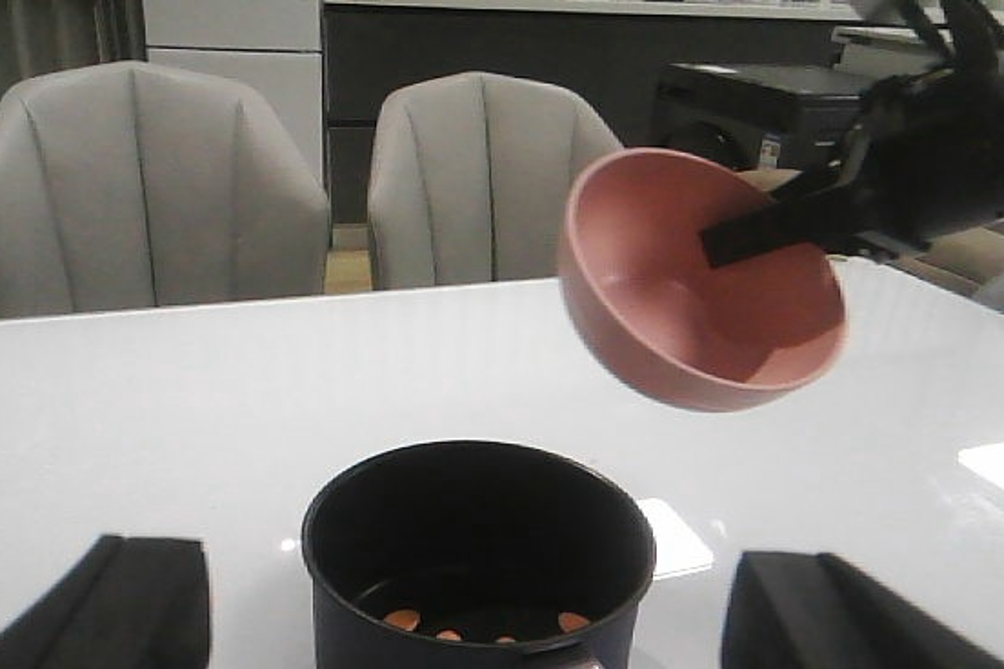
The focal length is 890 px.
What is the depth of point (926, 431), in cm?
73.5
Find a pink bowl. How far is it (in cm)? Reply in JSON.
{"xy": [702, 337], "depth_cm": 43.4}
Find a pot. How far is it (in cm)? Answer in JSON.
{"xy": [481, 571], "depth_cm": 52.2}
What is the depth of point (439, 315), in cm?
91.4
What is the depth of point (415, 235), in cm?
133.3
